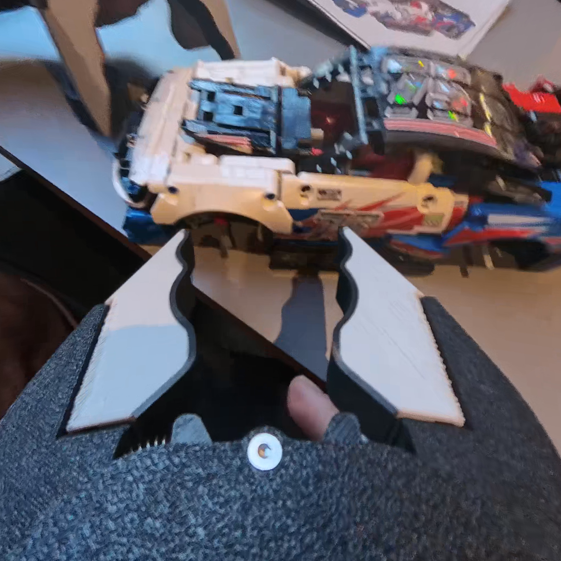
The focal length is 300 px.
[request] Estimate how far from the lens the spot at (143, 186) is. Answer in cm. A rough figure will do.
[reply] 14cm.
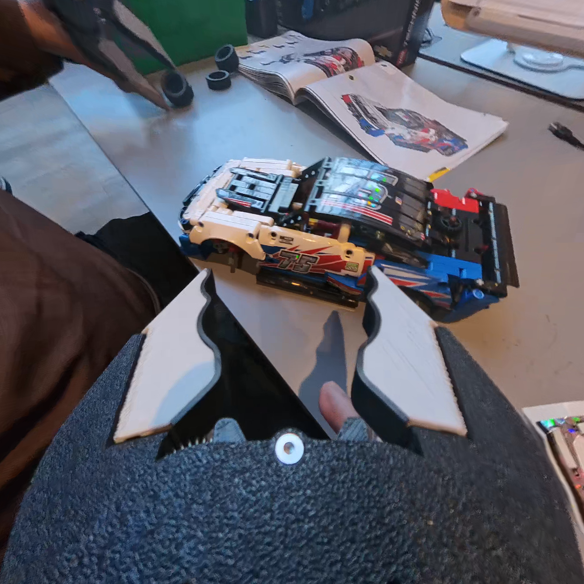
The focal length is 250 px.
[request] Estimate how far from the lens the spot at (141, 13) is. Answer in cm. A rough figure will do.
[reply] 42cm.
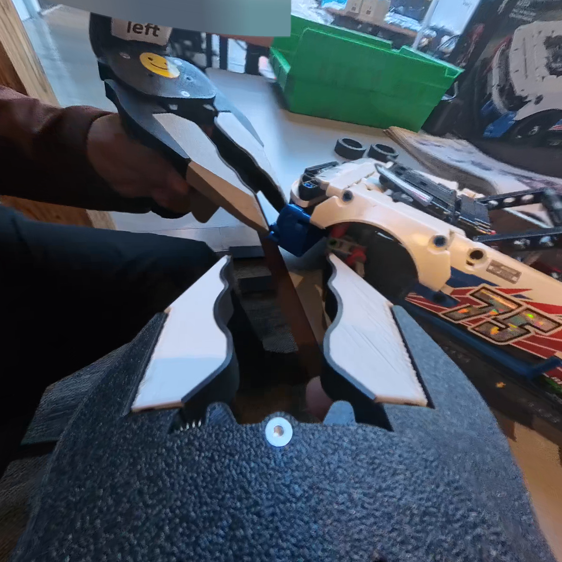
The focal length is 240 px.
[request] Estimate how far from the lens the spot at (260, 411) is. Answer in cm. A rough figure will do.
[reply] 73cm.
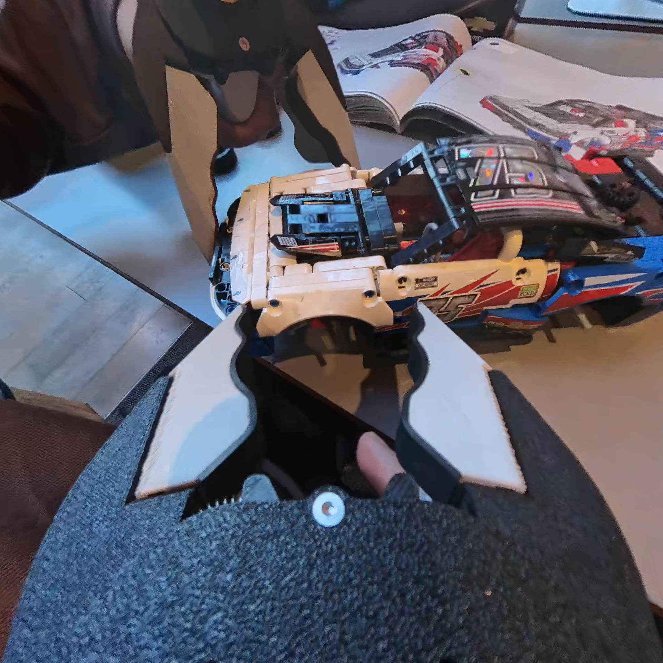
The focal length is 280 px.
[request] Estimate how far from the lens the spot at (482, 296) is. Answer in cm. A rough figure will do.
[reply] 15cm.
